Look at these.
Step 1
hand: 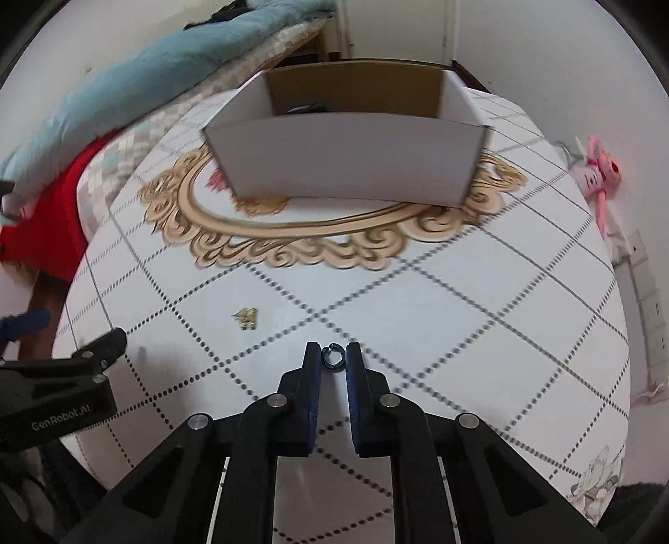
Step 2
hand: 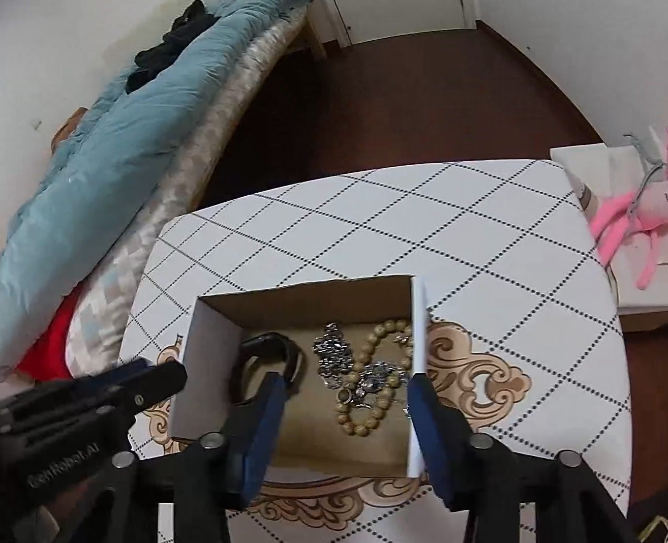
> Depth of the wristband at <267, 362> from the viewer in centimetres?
26.5 centimetres.
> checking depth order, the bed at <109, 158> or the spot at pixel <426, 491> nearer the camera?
The spot at pixel <426, 491>.
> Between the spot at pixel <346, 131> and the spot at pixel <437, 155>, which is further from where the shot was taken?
The spot at pixel <346, 131>.
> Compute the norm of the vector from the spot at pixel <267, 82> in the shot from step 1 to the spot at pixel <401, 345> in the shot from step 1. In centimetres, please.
25.4 centimetres.
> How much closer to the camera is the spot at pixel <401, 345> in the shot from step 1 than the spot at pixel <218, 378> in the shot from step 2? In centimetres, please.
11.7 centimetres.
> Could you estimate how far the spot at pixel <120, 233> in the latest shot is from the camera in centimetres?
44.6 centimetres.
